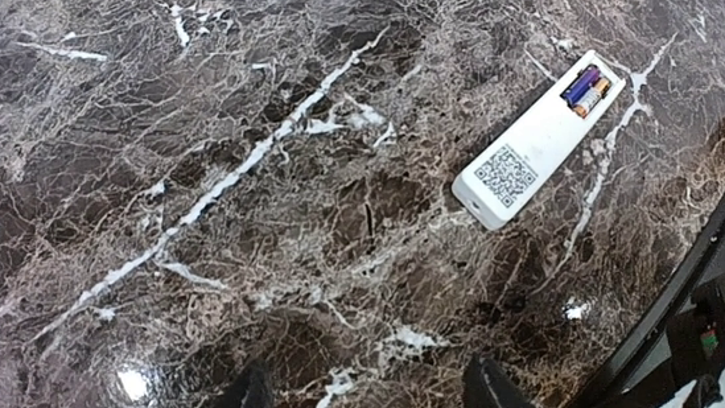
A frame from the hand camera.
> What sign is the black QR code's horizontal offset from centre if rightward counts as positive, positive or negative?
positive
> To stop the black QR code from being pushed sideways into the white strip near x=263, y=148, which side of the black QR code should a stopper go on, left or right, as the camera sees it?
left
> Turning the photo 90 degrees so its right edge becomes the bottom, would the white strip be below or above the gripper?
above
